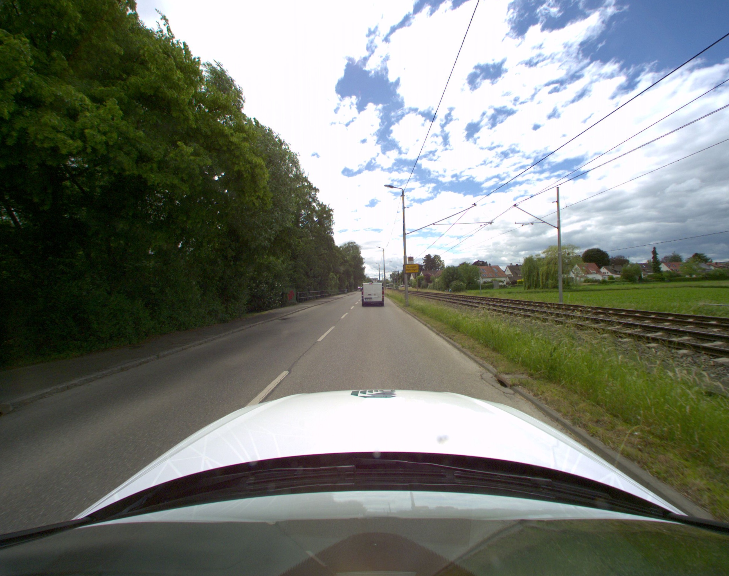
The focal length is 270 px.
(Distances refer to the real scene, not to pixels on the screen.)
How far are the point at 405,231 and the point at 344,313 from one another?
771 cm

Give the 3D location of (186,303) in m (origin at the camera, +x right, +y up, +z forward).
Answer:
(-7.47, -0.70, 11.15)

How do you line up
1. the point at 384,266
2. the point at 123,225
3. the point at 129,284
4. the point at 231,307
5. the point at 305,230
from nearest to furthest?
the point at 123,225
the point at 129,284
the point at 231,307
the point at 305,230
the point at 384,266

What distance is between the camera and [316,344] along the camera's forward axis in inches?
293

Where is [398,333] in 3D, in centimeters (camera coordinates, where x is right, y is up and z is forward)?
(93, -152, 891)

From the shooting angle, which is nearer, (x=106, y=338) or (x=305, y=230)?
(x=106, y=338)

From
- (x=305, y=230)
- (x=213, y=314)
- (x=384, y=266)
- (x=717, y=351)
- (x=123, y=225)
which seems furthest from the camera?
(x=384, y=266)

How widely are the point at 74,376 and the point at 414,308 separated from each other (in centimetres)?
1448

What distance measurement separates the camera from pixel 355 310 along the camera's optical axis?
18119 millimetres

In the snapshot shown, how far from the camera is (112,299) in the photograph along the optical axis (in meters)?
8.30

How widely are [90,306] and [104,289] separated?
633 mm

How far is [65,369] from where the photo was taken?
5.70 meters

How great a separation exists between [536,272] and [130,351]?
89.3 m

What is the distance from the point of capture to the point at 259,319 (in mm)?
14220

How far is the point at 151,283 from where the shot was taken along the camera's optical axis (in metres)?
10.2

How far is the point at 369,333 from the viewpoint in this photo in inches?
354

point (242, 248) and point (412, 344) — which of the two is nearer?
point (412, 344)

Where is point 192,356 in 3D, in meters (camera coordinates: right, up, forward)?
(-4.38, -1.71, 6.75)

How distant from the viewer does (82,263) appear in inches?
308

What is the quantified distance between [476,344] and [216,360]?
19.8 ft

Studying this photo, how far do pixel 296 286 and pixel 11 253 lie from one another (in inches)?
973

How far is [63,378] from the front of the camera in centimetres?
509

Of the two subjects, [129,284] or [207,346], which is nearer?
[207,346]
